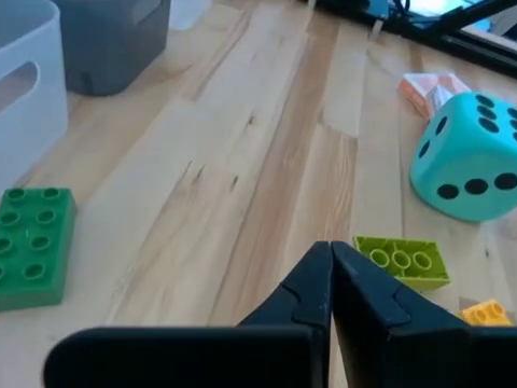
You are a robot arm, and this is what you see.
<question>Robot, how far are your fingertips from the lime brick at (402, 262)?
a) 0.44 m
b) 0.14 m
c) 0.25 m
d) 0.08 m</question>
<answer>b</answer>
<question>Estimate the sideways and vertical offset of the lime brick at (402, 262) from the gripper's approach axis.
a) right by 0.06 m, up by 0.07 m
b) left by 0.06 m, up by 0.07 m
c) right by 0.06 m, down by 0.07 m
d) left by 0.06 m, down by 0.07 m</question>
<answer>c</answer>
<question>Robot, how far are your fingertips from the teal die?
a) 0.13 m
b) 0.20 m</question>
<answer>b</answer>
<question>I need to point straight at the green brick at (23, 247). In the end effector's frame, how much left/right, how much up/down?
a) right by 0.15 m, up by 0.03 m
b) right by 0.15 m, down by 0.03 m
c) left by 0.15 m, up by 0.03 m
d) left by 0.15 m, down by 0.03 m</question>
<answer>d</answer>
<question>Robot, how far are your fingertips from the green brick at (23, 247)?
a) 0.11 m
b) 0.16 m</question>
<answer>b</answer>
